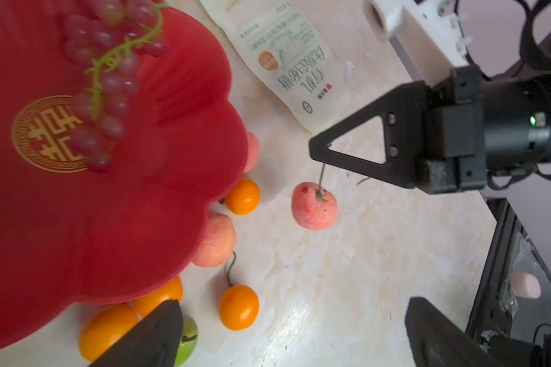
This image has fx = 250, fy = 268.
Sliding the paper packet seen at (290, 59) over to the stemmed peach seen at (314, 206) would move it in the image in this vertical direction: down.
Horizontal side of the stemmed peach seen at (314, 206) where the fingertips appear: left
Best lateral move for the gripper to clear the fruit bowl seen at (50, 230): right.
Distance to the camera of the stemmed peach seen at (314, 206), compared with the paper packet seen at (290, 59): closer.
In image terms, the vertical direction the fruit bowl seen at (50, 230) must move to reach the paper packet seen at (290, 59) is up.
